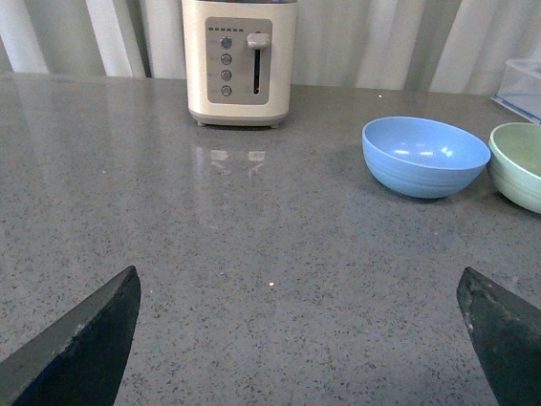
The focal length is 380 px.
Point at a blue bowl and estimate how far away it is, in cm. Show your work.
Pixel: (430, 170)
Edge pixels: (362, 144), (479, 171)
Apparent size = √((479 − 362)² + (171 − 144)²) = 120 px
Physical size ≈ 11.7 cm
Distance from the camera = focal length × physical size / apparent size = 380 × 11.7 / 120 = 37.0 cm
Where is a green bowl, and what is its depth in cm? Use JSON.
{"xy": [526, 180], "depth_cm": 38.8}
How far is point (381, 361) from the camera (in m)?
0.247
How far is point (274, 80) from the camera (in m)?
0.516
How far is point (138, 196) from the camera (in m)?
0.402
